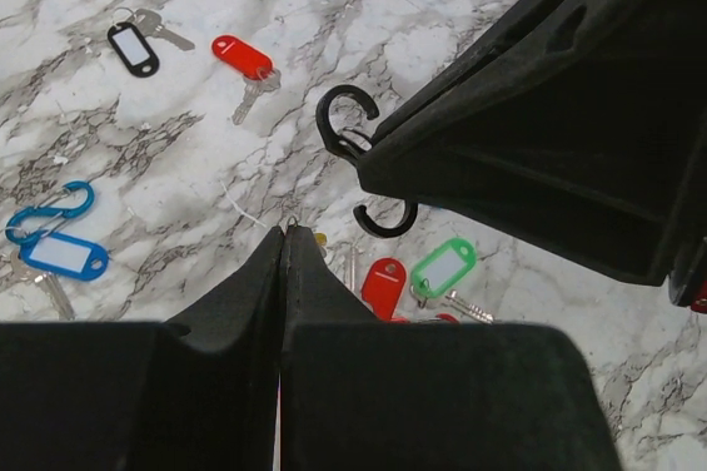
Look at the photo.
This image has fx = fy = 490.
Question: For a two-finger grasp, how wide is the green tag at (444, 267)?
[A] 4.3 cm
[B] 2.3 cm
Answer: [B] 2.3 cm

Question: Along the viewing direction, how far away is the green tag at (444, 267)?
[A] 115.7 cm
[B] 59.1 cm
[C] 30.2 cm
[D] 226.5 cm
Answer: [C] 30.2 cm

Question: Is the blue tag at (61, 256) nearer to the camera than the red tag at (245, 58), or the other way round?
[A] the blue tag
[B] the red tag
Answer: [A] the blue tag

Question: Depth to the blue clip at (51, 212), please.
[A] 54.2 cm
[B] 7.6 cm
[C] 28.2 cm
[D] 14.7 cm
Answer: [C] 28.2 cm

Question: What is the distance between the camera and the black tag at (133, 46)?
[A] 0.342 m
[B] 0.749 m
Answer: [A] 0.342 m

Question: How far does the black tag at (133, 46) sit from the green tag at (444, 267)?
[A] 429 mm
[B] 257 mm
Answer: [B] 257 mm

